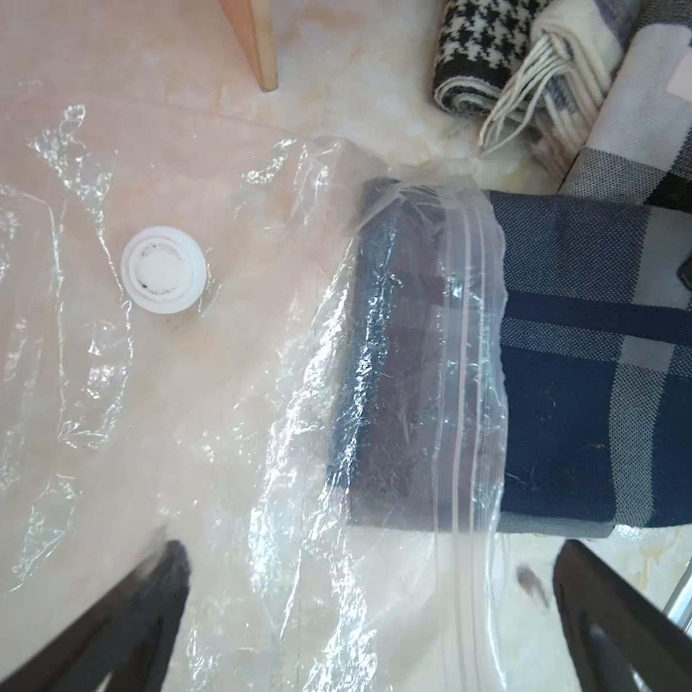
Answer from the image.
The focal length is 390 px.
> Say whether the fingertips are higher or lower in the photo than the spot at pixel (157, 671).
higher
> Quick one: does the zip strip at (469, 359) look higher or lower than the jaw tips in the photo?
higher
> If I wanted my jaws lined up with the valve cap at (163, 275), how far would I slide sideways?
14.8 centimeters left
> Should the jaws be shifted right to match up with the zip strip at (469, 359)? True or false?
true
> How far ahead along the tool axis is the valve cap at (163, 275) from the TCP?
19.7 centimeters
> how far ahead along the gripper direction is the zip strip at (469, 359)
10.4 centimeters
